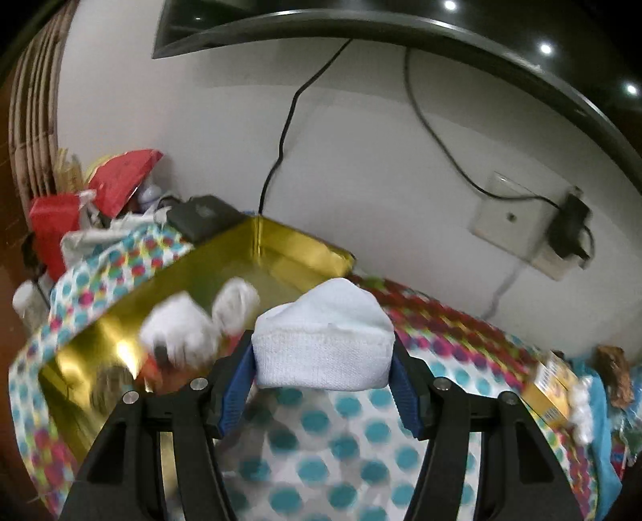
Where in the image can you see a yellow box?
[551, 387]

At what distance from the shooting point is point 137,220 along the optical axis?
32.2cm

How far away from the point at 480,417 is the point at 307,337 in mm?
69

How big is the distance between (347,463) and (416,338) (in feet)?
0.553

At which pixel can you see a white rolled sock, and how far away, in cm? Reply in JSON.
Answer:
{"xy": [325, 344], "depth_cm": 8.9}

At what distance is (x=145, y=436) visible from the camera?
0.048 metres

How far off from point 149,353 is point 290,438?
13.1 cm

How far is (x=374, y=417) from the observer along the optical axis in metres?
0.193

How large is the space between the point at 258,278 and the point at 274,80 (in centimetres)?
28.4

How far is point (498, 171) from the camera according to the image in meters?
0.216

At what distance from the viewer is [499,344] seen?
0.916 feet

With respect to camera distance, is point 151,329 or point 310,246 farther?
point 310,246

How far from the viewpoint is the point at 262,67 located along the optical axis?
0.261 meters

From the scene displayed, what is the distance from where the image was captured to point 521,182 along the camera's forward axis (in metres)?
0.207

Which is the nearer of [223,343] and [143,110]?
[223,343]

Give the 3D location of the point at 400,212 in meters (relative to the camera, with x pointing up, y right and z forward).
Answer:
(0.078, 0.104, 0.303)

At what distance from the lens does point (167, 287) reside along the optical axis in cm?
23.0

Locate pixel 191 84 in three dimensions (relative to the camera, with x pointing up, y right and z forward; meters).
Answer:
(0.350, -0.239, 0.313)

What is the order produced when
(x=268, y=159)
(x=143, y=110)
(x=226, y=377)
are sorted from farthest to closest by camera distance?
(x=143, y=110) → (x=268, y=159) → (x=226, y=377)
